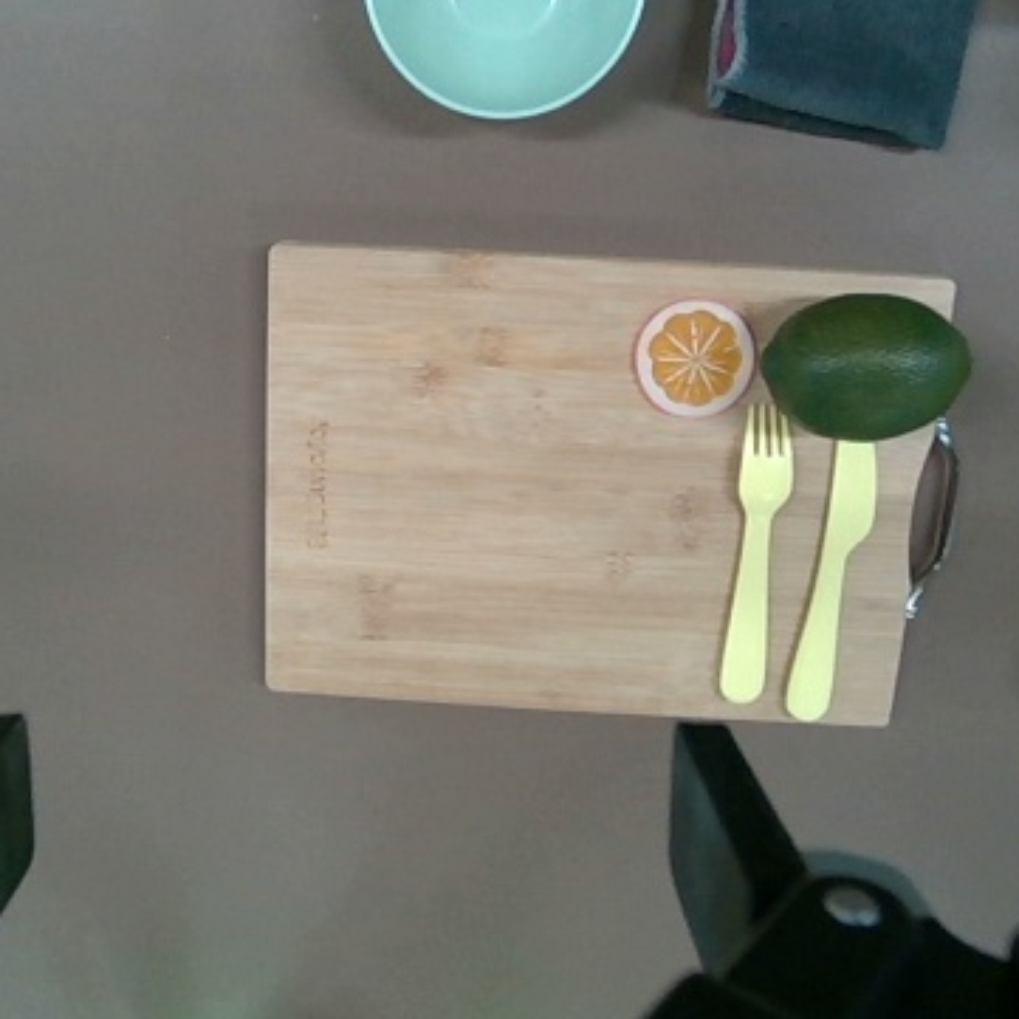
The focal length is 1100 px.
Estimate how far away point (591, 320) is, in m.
0.53
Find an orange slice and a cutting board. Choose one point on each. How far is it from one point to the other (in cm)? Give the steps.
Orange slice: pixel (692, 354), depth ≈ 52.4 cm
Cutting board: pixel (498, 532), depth ≈ 55.4 cm
Gap in the image plane ≈ 12.9 cm
Depth gap = 55.4 - 52.4 = 3.0 cm
Total distance = √(gap in the image plane² + depth gap²) = √(12.9² + 3.0²) = 13.2 cm
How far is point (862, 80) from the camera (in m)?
0.49
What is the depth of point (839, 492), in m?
0.54
